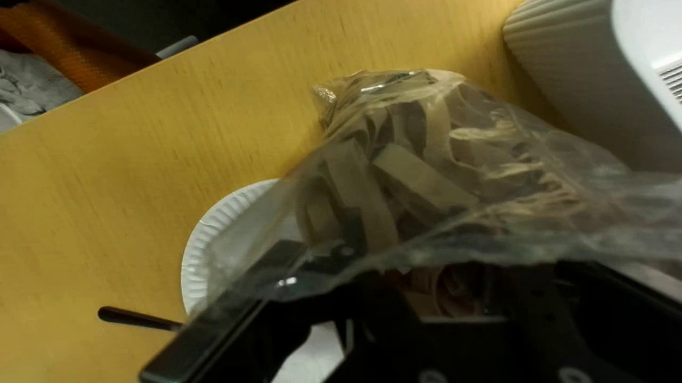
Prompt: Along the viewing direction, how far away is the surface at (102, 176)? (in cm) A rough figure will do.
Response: ~35 cm

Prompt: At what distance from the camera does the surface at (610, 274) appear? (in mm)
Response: ~113 mm

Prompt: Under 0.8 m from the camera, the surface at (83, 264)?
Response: yep

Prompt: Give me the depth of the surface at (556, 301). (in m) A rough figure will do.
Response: ~0.09 m

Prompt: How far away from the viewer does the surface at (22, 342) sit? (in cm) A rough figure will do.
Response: ~43 cm

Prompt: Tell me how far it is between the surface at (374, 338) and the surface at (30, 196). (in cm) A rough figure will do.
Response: ~41 cm

